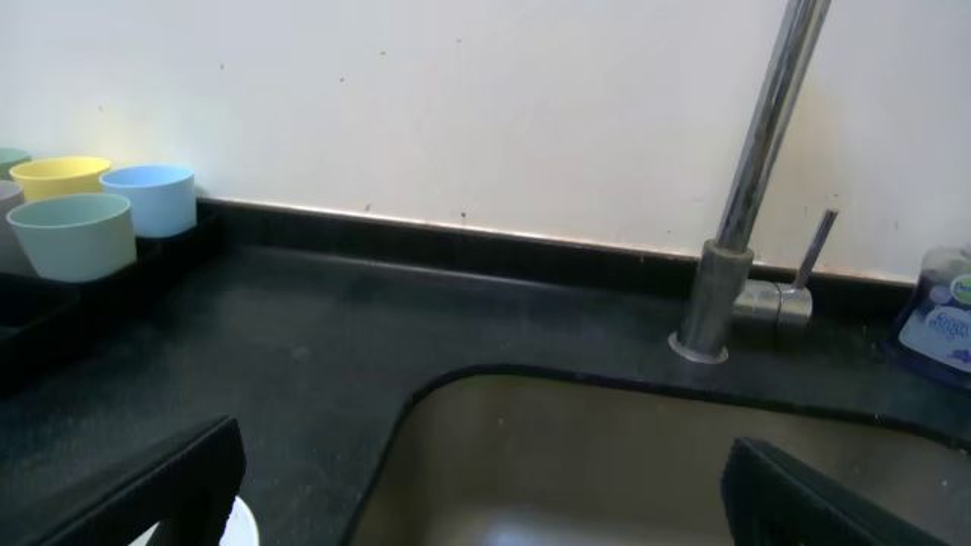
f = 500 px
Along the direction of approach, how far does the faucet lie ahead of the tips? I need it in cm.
The faucet is 26.2 centimetres ahead.

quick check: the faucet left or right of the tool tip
Hmm, right.

